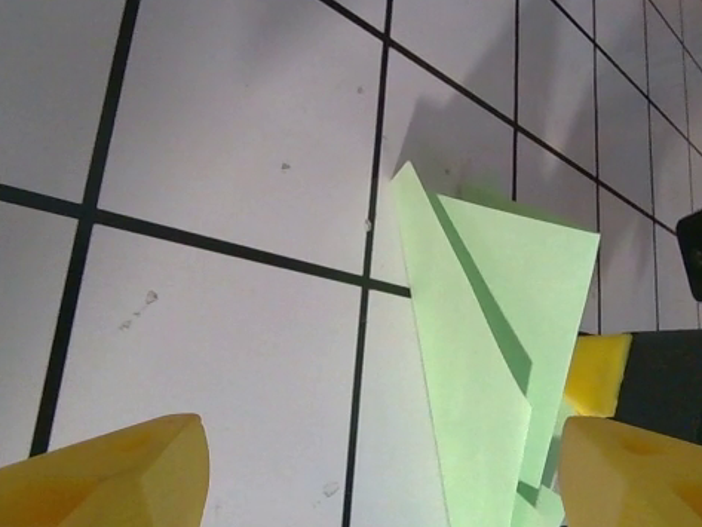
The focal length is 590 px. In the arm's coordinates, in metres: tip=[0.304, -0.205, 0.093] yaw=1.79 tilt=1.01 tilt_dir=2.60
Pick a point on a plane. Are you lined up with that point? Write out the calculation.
Plane: at (494, 318)
Where the gripper would land, going straight down: (137, 408)
Gap right in the image ≈ 0.108 m
Gap up in the image ≈ 0.025 m
Image right, in the arm's axes = (cos(yaw), sin(yaw)) = (cos(1.79), sin(1.79)) = (-0.217, 0.976)
Image up, in the arm's axes = (-sin(yaw), cos(yaw)) = (-0.976, -0.217)
Move = gap right × image right + gap up × image up = 0.108 × (-0.217, 0.976) + 0.025 × (-0.976, -0.217) = (-0.048, 0.100) m
New position = tip + move = (0.304, -0.205) + (-0.048, 0.100) = (0.256, -0.105) m
Length of the move = √((-0.048)² + 0.100²) = 0.111 m
Lined up (within 0.02 m)? 0.111 ≥ 0.02, so no
